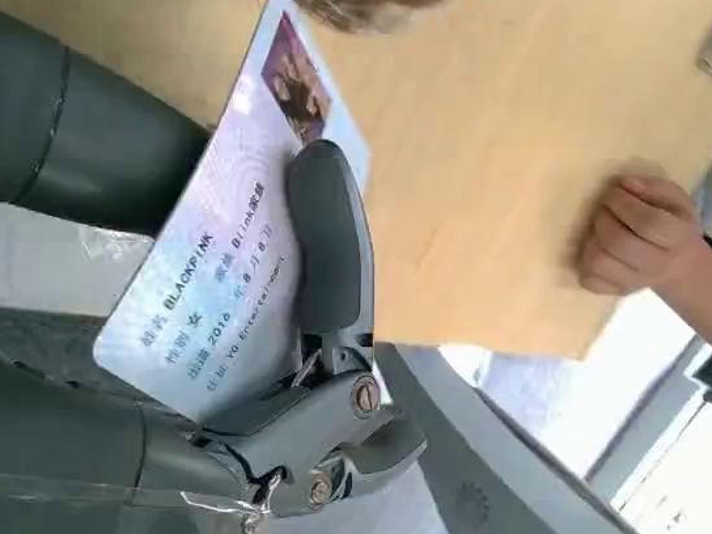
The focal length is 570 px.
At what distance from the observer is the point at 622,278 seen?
495 mm

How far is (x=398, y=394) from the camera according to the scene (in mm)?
1484

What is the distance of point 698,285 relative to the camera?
0.519 meters

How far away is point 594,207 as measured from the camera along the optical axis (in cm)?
48.2

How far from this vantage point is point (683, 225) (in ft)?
1.573

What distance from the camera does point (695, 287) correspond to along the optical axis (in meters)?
0.520

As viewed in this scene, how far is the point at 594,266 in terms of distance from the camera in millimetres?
493

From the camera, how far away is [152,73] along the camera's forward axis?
0.221 metres

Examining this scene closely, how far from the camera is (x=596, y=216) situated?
0.487 metres
